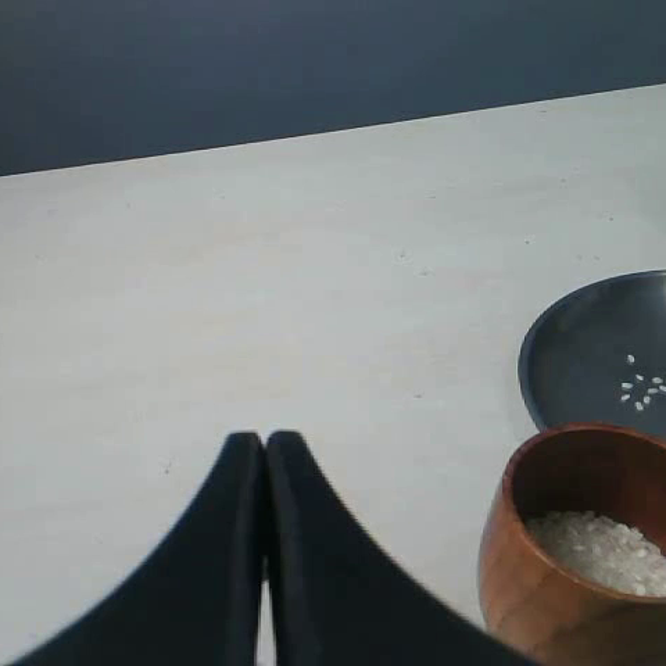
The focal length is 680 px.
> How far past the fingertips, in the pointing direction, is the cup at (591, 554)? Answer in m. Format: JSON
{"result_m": 0.097}
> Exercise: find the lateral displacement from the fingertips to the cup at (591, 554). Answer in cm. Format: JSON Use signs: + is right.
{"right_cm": 11.7}
